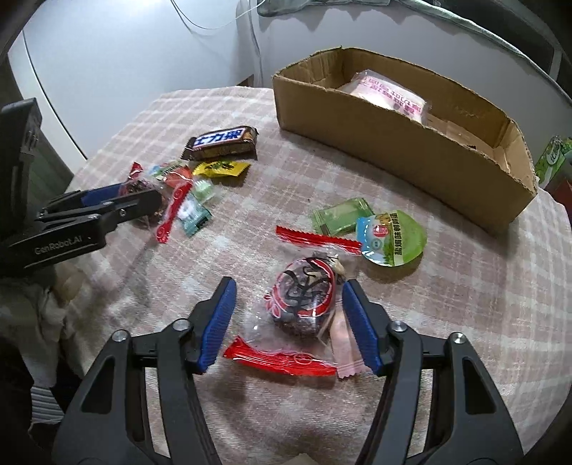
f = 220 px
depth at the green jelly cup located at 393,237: 12.5 cm.
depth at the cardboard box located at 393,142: 14.6 cm.
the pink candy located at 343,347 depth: 10.5 cm.
